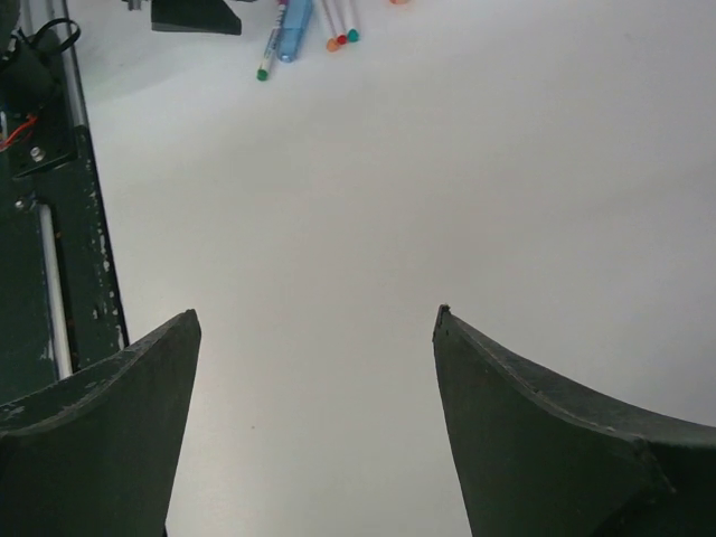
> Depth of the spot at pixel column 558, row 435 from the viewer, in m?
0.075
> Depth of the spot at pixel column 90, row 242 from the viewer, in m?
0.435
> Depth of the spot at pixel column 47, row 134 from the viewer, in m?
0.479
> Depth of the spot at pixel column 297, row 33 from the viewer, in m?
0.498
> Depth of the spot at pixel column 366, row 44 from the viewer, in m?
0.494
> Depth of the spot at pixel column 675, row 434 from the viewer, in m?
0.067
